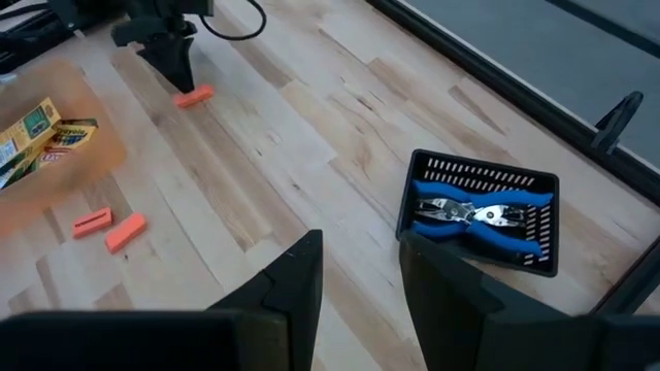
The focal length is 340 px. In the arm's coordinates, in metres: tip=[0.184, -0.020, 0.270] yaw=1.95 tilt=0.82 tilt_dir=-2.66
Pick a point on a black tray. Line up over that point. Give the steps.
Black tray: pixel (483, 169)
Where the gripper would land: (368, 318)
Error right in the picture ≈ 0.132 m
Error up in the picture ≈ 0.149 m
Picture right, in the arm's axes = (cos(yaw), sin(yaw)) = (cos(1.95), sin(1.95)) = (-0.370, 0.929)
Picture up, in the arm's axes = (-sin(yaw), cos(yaw)) = (-0.929, -0.370)
Move = error right × picture right + error up × picture up = 0.132 × (-0.370, 0.929) + 0.149 × (-0.929, -0.370) = (-0.187, 0.067) m
New position = tip + move = (0.184, -0.020) + (-0.187, 0.067) = (-0.003, 0.047) m
Length of the move = √((-0.187)² + 0.067²) = 0.199 m
Lined up already (within 0.02 m)? 0.199 ≥ 0.02, so no
